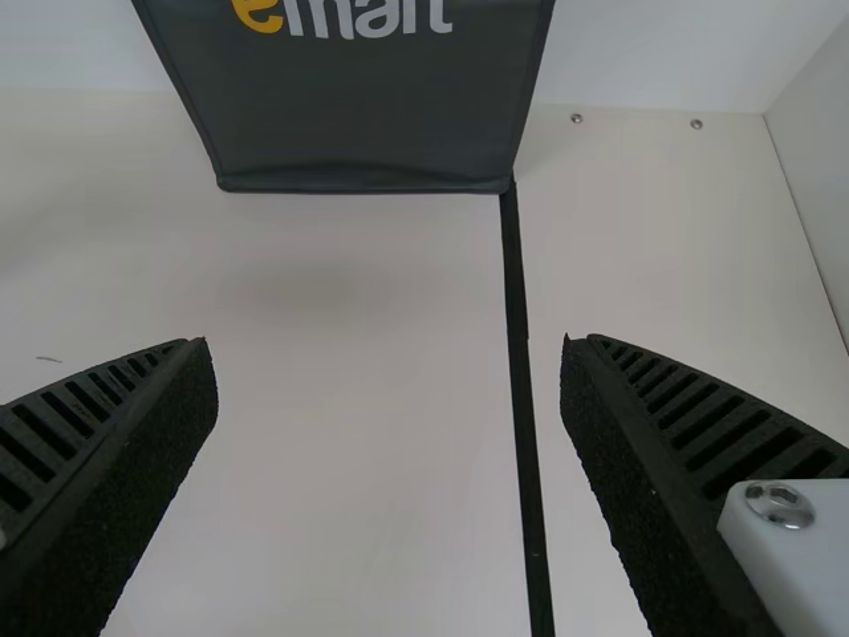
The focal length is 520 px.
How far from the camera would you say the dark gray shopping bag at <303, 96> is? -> 414 mm
